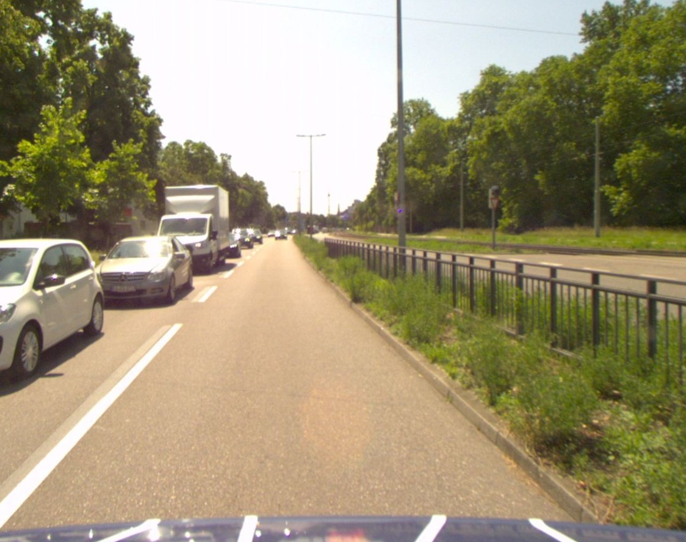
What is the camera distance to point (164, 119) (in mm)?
40724

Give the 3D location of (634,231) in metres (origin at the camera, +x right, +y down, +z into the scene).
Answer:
(23.24, -3.41, 50.65)

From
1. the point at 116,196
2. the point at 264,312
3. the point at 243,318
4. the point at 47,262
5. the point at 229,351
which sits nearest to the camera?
the point at 47,262

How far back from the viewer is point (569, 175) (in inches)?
2522

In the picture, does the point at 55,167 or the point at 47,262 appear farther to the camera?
the point at 55,167

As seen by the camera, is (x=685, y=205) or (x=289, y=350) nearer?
(x=289, y=350)

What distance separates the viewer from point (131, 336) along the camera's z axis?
8.40 metres

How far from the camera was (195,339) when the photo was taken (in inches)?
322

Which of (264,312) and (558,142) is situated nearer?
(264,312)

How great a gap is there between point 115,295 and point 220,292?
3762 mm

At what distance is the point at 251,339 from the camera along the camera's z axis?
8.29 meters

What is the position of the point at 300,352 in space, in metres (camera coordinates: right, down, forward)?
(-0.64, 1.07, 7.43)

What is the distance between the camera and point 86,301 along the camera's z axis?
7352 millimetres

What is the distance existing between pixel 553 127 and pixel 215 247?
56.0 meters

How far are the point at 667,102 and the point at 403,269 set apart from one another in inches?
2245

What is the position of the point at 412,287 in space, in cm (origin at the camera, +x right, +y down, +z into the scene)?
(103, 26, 960)

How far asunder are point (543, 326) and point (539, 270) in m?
15.6

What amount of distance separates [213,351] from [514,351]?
3.76 metres

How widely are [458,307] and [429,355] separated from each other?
2.63 m

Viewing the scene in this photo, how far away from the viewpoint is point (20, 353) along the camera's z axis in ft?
17.1

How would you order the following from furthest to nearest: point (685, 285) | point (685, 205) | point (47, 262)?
1. point (685, 205)
2. point (685, 285)
3. point (47, 262)

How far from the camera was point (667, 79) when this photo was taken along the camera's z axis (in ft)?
198

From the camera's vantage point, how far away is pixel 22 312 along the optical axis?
5448 mm
